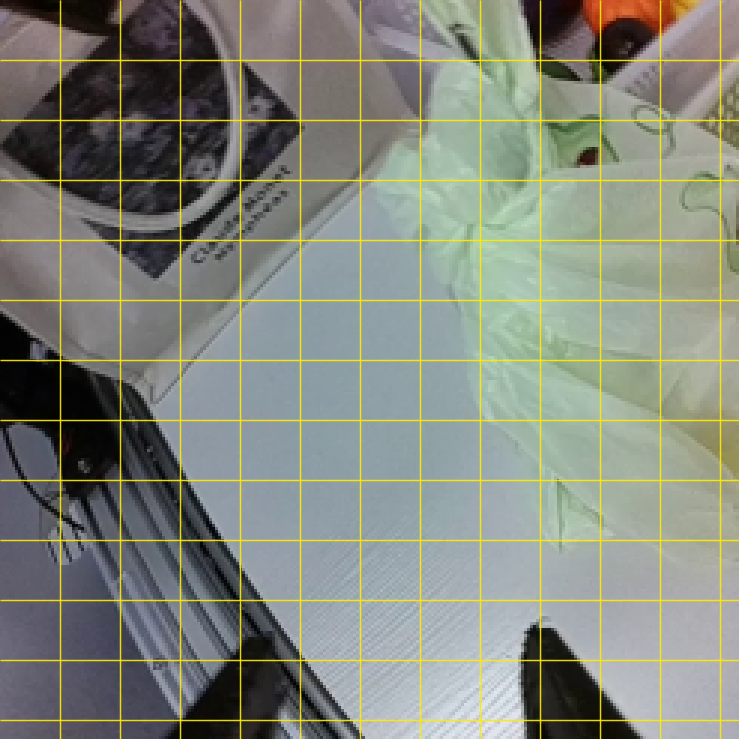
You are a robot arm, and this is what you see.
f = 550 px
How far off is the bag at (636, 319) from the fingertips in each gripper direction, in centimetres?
Go 7.8 cm right, 3.3 cm up and 9.6 cm forward.
